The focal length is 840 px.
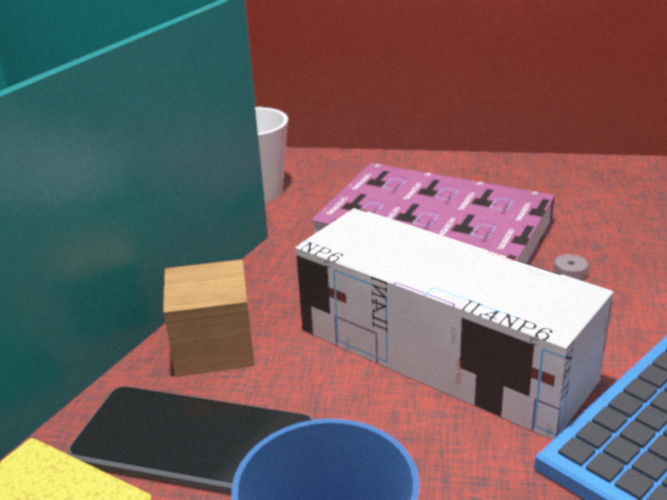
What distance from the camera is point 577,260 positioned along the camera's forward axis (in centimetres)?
69.4

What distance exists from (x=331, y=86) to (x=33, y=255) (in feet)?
1.916

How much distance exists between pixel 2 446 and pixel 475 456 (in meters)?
0.300

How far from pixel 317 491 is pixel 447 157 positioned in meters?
0.517

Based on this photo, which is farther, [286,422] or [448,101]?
[448,101]

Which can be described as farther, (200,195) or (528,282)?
(200,195)

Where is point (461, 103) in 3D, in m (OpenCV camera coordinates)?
(0.157, -0.180, 1.029)

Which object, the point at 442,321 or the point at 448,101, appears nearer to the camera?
the point at 442,321

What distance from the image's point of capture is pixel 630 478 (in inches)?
18.89

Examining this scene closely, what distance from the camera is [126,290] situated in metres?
0.614

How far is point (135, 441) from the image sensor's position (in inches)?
21.23

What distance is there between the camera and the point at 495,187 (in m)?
0.775

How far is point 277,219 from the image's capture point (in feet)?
2.622

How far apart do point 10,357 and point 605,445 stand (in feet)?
1.215

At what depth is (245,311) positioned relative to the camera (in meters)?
0.586

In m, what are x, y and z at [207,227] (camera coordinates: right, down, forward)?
(-0.102, -0.018, 0.685)

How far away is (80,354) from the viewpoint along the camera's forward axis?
0.587m
